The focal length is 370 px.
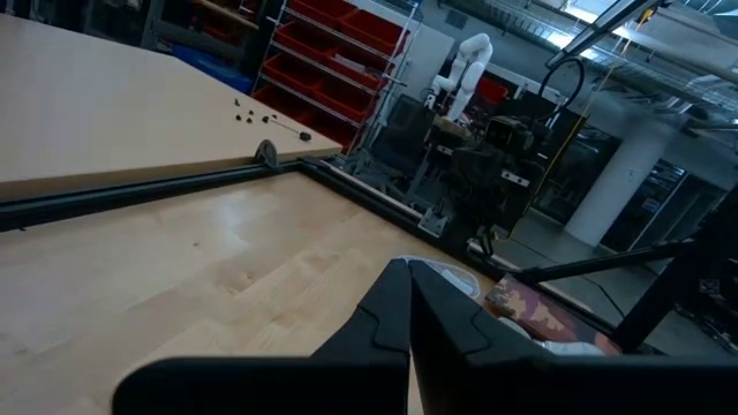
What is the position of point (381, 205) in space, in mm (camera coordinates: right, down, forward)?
(19, -11, 762)

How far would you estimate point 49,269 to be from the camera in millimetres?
287

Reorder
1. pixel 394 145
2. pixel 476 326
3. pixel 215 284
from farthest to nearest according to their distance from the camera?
1. pixel 394 145
2. pixel 215 284
3. pixel 476 326

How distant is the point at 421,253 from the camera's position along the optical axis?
67.0 cm

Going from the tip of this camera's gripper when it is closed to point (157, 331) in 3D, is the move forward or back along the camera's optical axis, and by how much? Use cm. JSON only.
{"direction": "forward", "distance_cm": 17.2}

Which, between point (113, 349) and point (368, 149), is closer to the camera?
point (113, 349)

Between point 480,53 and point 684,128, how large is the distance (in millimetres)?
3295

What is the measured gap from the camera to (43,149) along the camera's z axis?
42.2 centimetres

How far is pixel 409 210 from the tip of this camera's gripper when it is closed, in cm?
69.7

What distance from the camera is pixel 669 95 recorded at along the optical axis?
4045 mm

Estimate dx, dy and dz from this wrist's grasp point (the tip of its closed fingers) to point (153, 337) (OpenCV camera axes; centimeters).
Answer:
(-17.3, 7.5, 16.7)

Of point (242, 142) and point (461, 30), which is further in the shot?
point (461, 30)

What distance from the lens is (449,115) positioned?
261.9 cm

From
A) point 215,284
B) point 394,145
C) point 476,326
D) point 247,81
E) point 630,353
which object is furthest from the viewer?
point 394,145

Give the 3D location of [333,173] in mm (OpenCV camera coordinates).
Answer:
(-82, -81, 807)

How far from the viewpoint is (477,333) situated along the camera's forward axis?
64mm

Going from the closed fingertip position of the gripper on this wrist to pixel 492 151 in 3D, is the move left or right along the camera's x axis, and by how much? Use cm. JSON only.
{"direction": "right", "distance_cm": 17.2}

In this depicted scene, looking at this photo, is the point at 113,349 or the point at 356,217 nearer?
the point at 113,349

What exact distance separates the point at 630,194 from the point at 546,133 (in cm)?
457.2

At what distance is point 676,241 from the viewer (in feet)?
2.037

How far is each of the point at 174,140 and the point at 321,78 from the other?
9.599ft

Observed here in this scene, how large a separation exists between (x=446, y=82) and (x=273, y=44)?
5.301 feet

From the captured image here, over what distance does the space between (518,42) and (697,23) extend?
1.614 m

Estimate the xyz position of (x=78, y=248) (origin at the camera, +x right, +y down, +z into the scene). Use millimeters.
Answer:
(-253, 32, 319)

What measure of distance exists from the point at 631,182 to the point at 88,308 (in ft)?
16.959

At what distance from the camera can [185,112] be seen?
74.7 cm

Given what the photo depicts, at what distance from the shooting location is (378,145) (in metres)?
3.577
